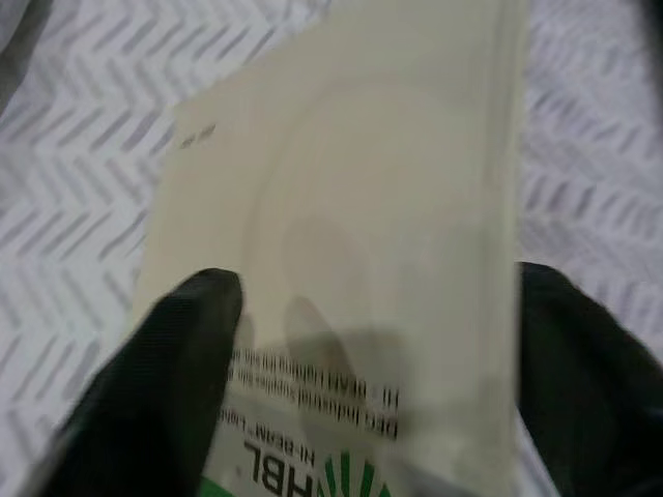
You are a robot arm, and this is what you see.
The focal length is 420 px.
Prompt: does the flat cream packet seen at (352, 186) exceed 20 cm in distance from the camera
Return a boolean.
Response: False

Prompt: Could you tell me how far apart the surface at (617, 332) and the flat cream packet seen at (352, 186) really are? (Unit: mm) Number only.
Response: 73

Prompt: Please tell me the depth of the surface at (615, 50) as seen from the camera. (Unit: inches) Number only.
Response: 12.9

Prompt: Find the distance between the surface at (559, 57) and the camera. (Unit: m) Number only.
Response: 0.316

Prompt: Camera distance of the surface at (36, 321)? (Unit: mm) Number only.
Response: 218

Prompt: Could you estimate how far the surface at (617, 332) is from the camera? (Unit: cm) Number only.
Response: 6.7

